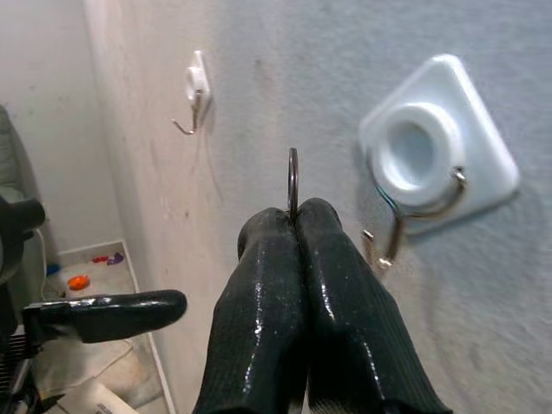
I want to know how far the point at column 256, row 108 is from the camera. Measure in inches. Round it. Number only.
8
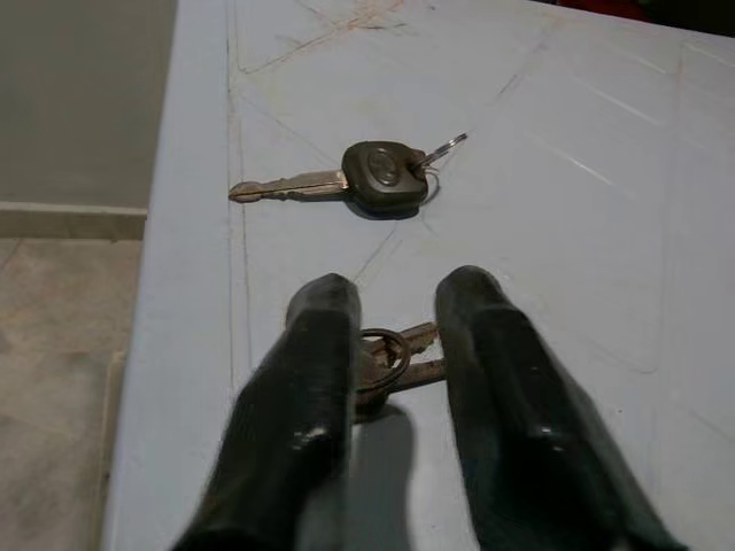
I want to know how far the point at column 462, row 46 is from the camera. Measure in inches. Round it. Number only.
12
